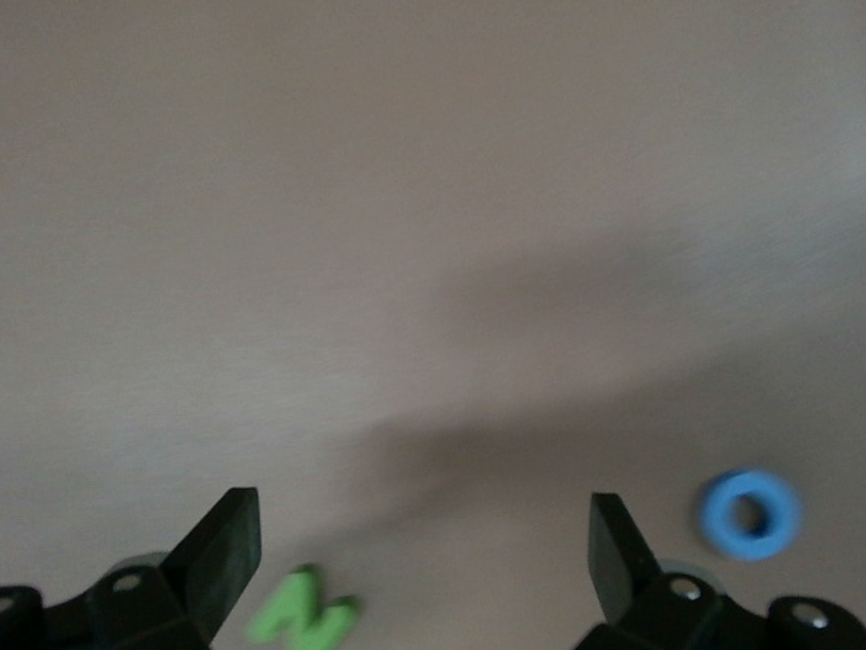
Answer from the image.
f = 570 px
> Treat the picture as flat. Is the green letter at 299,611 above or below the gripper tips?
below
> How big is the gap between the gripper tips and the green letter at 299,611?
~10.1 cm
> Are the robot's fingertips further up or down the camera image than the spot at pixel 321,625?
up
